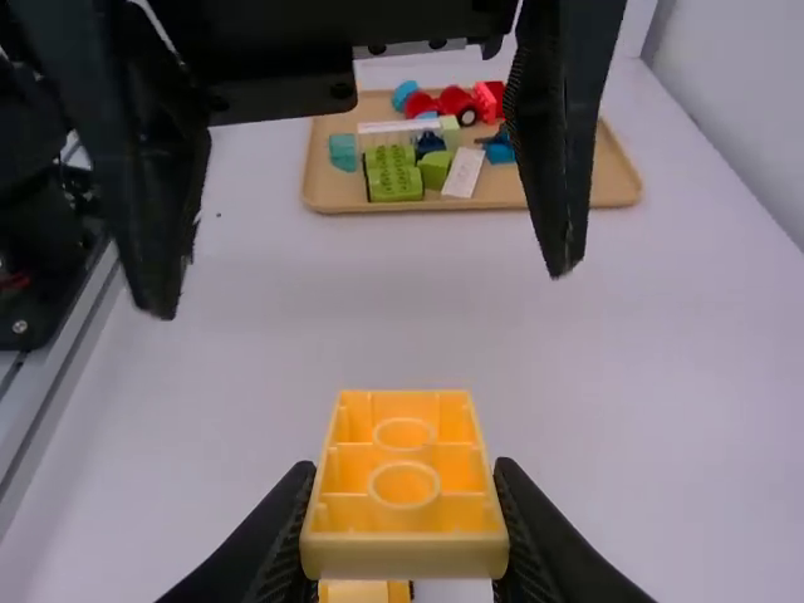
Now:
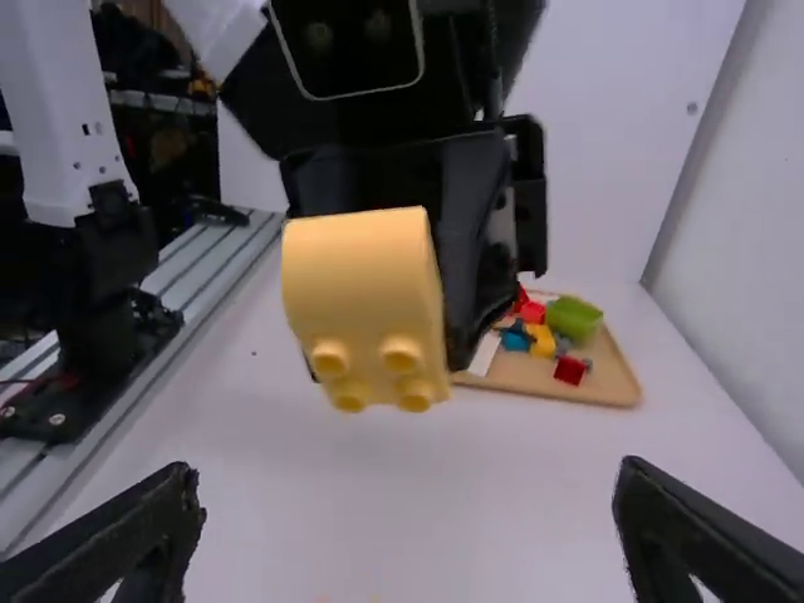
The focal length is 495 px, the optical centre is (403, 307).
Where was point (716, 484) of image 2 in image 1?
[720, 270]
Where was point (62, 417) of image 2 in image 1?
[24, 324]
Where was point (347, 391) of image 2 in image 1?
moved
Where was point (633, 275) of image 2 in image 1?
[632, 50]
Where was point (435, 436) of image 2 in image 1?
[424, 270]
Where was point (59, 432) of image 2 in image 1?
[26, 340]
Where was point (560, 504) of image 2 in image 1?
[560, 318]
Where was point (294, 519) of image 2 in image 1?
[293, 379]
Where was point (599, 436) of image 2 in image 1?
[598, 241]
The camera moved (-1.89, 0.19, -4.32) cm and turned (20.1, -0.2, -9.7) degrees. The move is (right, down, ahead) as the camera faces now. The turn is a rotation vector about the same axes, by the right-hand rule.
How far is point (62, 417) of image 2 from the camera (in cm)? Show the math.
In image 1: (24, 324)
Lens distortion: small
Without the rotation = (24, 324) rotated by (-20.1, 0.2, 9.7) degrees = (-6, 436)
Shift in x = -6 - 62 = -68 px
Pixels from centre = -6 - 403 = -409 px
Depth = (focal length * move right - pixels from centre * move ahead) / shift = (495 * (-1.89) - (-409) * (-4.32)) / (-68) = (-935.55 - 1766.88) / (-68) = -2702.43 / (-68) = 39.7 cm
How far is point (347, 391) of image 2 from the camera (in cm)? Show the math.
In image 1: it moved, so can't triangulate
Depth by eye ~ 11.7 cm
